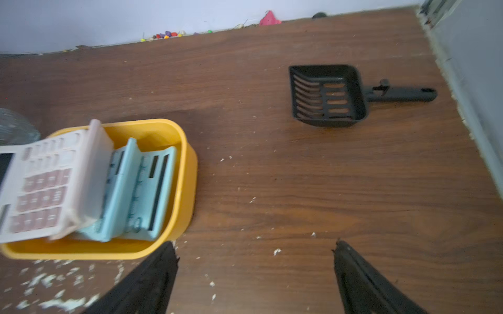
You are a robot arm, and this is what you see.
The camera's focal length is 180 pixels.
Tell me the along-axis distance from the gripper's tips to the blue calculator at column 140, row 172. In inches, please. 6.4 in
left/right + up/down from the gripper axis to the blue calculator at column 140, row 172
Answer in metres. left 0.170 m, then down 0.055 m
